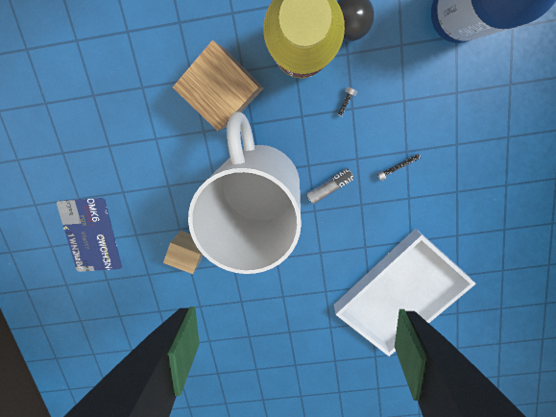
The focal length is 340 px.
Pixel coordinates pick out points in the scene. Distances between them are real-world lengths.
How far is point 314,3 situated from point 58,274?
0.404 m

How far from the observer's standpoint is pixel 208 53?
27.8cm

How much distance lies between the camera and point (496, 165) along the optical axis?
345 millimetres

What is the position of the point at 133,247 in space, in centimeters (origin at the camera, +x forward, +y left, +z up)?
(39.6, 16.3, -4.4)

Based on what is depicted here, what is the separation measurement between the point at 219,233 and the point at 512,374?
411 mm

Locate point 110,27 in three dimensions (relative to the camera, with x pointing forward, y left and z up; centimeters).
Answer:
(32.3, 15.6, 16.9)

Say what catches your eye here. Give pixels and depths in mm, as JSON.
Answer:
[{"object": "bottle", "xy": [303, 29], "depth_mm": 195}, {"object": "ball", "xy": [356, 15], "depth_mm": 276}, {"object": "mug", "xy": [248, 206], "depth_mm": 369}, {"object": "bolt", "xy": [347, 99], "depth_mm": 325}, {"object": "battery", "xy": [330, 185], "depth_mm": 346}, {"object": "block", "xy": [217, 85], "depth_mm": 286}]

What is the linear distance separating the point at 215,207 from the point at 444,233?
0.247m

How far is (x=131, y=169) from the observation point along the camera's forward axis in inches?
14.43

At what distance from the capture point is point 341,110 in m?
0.329

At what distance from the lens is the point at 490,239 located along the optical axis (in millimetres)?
371

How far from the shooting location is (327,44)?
0.220 metres

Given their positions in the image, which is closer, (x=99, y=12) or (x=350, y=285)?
(x=99, y=12)

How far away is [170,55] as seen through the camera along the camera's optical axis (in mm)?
328

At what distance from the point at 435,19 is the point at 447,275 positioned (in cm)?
26.3

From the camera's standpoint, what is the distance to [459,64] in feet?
1.039

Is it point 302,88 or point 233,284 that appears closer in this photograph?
point 302,88
